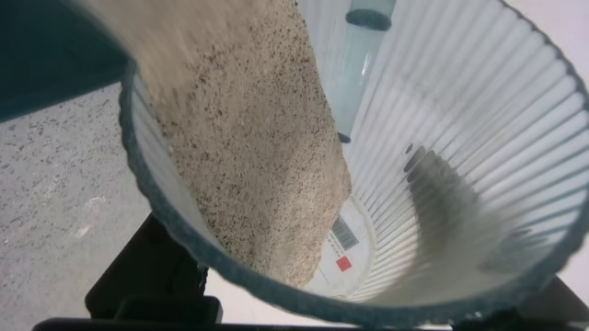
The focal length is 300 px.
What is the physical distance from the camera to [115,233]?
38.3cm

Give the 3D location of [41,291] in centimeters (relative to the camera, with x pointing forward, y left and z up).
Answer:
(29.7, 25.2, -12.3)

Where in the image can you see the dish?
(46, 45)

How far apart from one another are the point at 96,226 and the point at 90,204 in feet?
0.167

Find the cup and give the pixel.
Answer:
(460, 184)

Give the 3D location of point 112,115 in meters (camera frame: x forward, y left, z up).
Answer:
(0.234, 0.142, 0.042)

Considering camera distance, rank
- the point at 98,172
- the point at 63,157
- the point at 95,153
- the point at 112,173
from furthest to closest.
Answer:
the point at 112,173 → the point at 98,172 → the point at 95,153 → the point at 63,157

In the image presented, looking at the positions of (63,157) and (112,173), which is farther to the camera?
(112,173)

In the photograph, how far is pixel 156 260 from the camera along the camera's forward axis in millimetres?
75

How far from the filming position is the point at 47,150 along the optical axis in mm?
195

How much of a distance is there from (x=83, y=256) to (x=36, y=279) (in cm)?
6.0

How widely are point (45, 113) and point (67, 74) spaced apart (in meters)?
0.138

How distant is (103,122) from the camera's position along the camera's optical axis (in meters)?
0.230

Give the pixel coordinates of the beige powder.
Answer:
(258, 156)

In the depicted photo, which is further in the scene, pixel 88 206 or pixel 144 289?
pixel 88 206

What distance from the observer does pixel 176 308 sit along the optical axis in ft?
0.207

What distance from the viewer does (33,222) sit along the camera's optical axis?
22.6 cm

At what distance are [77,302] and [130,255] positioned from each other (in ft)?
1.477

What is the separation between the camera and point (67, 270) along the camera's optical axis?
323mm

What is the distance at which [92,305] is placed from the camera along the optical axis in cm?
6.4
